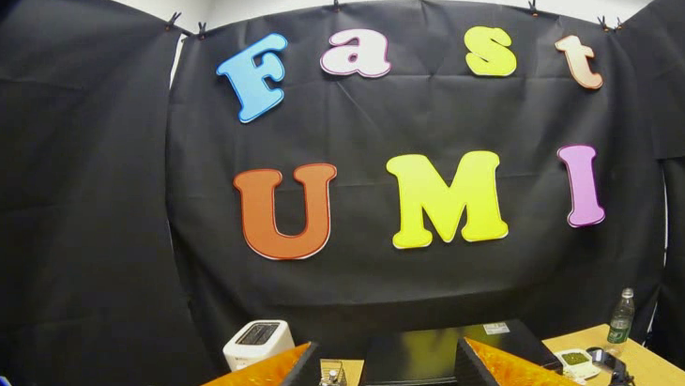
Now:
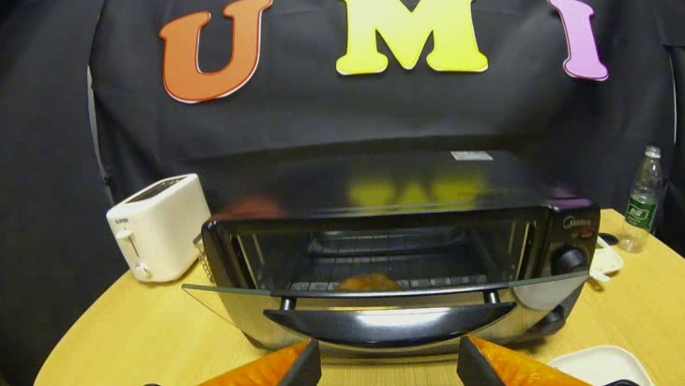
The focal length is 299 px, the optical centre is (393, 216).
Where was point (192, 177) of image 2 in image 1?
[284, 325]
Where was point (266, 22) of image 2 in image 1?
[332, 193]
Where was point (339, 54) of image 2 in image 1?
[394, 230]
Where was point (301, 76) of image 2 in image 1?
[364, 246]
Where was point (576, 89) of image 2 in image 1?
[578, 235]
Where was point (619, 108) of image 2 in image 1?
[615, 236]
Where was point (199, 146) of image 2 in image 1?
[281, 295]
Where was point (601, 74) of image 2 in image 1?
[599, 217]
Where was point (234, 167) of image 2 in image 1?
[312, 316]
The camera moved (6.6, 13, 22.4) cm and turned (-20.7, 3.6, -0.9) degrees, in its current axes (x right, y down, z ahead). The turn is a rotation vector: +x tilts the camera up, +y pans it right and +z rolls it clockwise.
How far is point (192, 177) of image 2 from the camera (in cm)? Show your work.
Same point in image 1: (284, 325)
Lens distortion: too large to triangulate
Depth ≈ 45.6 cm
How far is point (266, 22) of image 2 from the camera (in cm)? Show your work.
Same point in image 1: (332, 193)
Lens distortion: too large to triangulate
Depth ≈ 46.1 cm
